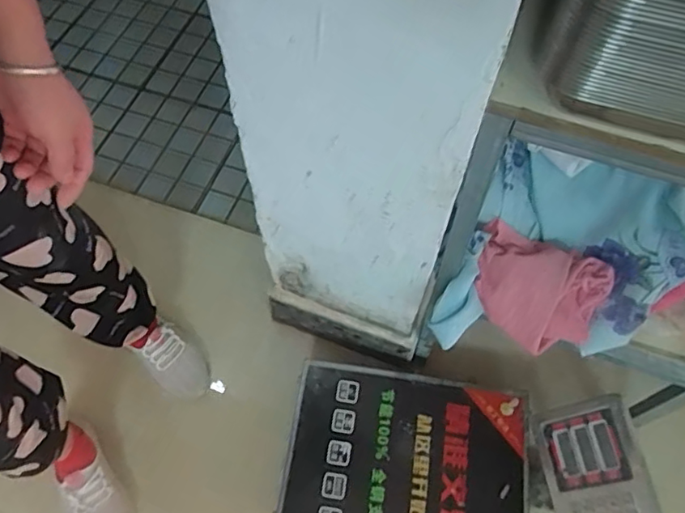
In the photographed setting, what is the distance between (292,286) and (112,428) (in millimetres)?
438

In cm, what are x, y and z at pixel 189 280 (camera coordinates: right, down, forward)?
(-33.7, 5.3, 125.3)

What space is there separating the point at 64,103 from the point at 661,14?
1.400 feet

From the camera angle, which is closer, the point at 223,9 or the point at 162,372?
the point at 223,9

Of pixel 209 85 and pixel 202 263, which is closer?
pixel 202 263

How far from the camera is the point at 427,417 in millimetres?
967

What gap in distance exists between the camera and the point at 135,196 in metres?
1.294

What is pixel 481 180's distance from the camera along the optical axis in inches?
23.16

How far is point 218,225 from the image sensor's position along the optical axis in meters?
1.265

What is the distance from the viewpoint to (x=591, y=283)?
2.390ft

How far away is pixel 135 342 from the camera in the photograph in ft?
3.424

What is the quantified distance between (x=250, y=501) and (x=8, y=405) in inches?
18.18

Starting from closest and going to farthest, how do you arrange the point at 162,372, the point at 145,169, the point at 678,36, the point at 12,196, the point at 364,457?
1. the point at 678,36
2. the point at 12,196
3. the point at 364,457
4. the point at 162,372
5. the point at 145,169

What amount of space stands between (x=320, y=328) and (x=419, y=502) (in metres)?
0.355

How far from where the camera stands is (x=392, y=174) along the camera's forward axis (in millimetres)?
597

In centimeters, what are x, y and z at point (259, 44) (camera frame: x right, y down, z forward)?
(-7.4, -19.1, 50.9)

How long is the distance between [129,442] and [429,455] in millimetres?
546

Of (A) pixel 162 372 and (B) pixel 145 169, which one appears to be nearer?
(A) pixel 162 372

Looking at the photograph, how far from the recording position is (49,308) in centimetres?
91.3

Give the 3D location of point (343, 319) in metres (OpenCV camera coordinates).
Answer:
(0.002, 0.113, 1.025)

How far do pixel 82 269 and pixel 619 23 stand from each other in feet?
2.367

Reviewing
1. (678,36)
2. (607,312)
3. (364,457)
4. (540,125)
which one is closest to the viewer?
(678,36)

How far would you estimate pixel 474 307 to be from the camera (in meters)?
0.763
